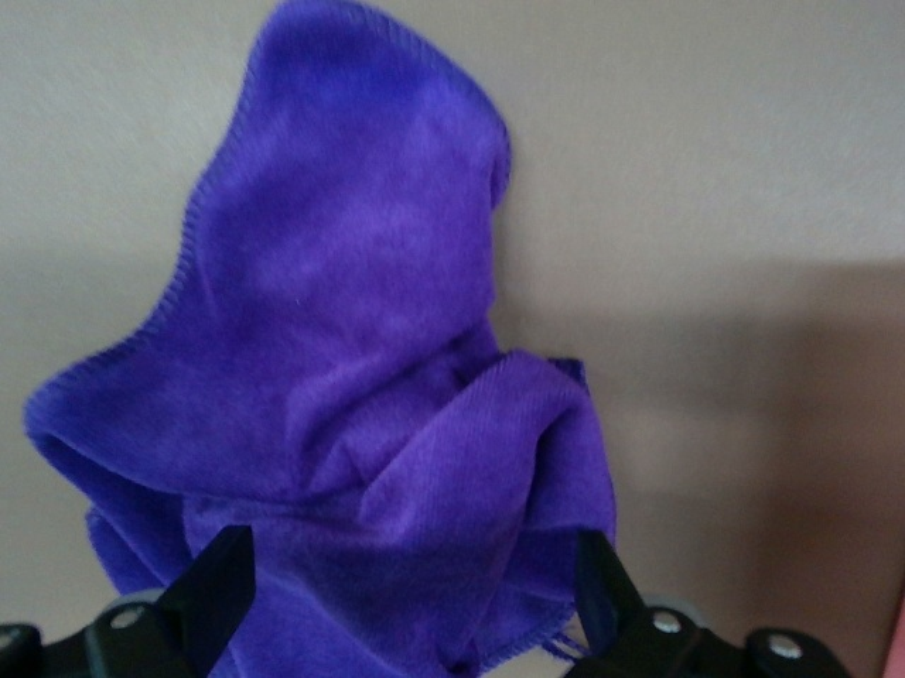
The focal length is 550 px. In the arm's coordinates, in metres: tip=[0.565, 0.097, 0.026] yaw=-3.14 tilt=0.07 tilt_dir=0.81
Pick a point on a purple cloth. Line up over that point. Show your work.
Purple cloth: pixel (316, 391)
Going straight down, the gripper lands at: (420, 540)
Offset right in the picture ≈ -0.031 m
Offset up in the picture ≈ 0.043 m
Picture right, in the arm's axes = (cos(yaw), sin(yaw)) = (cos(-3.14), sin(-3.14)) = (-1.000, -0.002)
Picture up, in the arm's axes = (-sin(yaw), cos(yaw)) = (0.002, -1.000)
Move = offset right × picture right + offset up × picture up = -0.031 × (-1.000, -0.002) + 0.043 × (0.002, -1.000) = (0.031, -0.043) m
Goal = tip + move = (0.565, 0.097) + (0.031, -0.043) = (0.596, 0.054) m
Distance to move = √(0.031² + (-0.043)²) = 0.053 m
Already lined up (within 0.02 m)? 0.053 ≥ 0.02, so no
